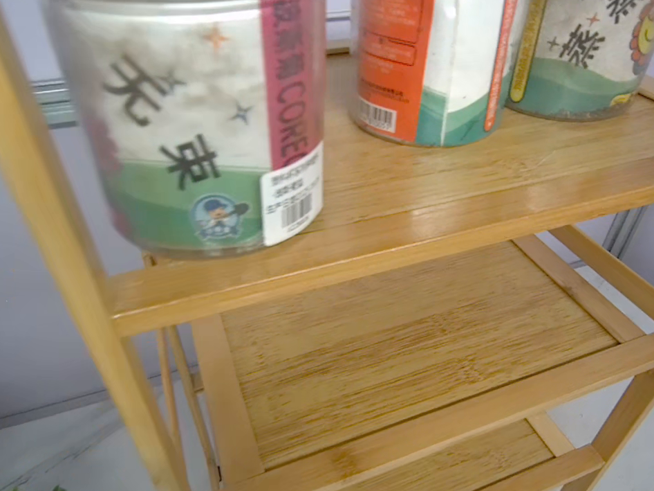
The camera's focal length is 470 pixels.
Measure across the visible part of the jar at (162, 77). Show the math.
Physical span: about 7.3 cm
Endpoints: (65, 77), (325, 77)
Span in pixels = 325 - 65 = 260 px
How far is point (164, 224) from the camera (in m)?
0.150
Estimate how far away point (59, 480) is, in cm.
58.8
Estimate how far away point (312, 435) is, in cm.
27.5
